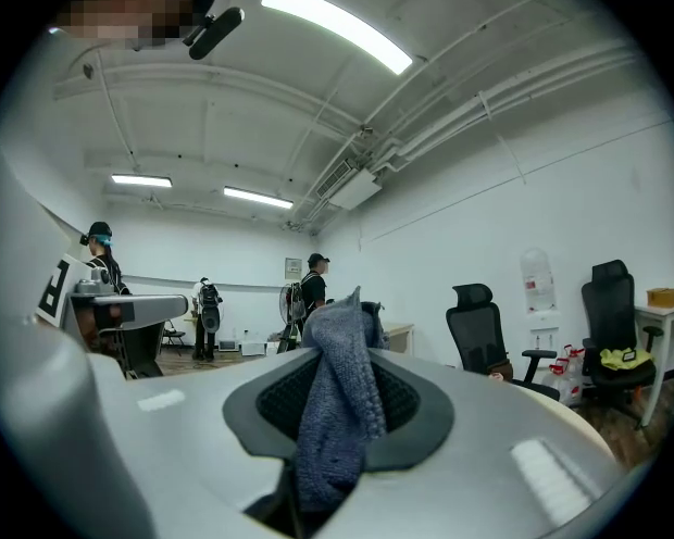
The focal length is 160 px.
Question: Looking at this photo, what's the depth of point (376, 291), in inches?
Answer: 107.2 in

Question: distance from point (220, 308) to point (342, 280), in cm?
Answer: 281.8 cm

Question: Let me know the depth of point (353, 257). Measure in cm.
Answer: 331.7 cm

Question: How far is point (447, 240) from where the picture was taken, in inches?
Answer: 69.5 in

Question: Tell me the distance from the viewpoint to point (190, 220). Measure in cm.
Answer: 289.6 cm

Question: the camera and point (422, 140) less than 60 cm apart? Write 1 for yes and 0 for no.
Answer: 0

